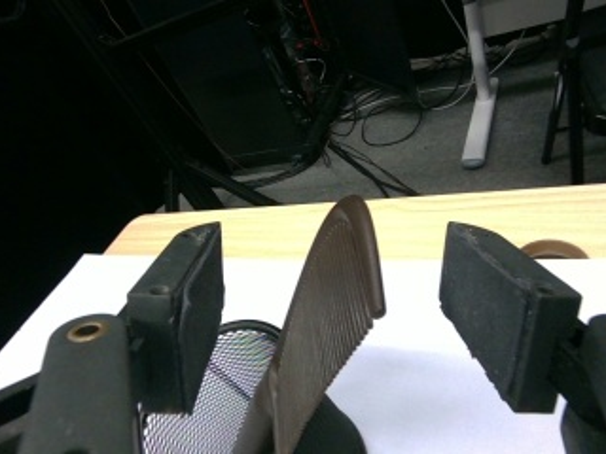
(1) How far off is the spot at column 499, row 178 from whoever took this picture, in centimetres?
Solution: 125.4
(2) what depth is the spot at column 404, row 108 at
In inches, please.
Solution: 68.9
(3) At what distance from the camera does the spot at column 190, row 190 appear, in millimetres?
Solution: 1570
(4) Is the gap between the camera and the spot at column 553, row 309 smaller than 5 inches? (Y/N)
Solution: Y
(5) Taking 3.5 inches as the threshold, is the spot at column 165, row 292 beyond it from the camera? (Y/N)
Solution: N
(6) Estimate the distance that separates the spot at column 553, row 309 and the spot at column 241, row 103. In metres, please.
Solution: 1.609
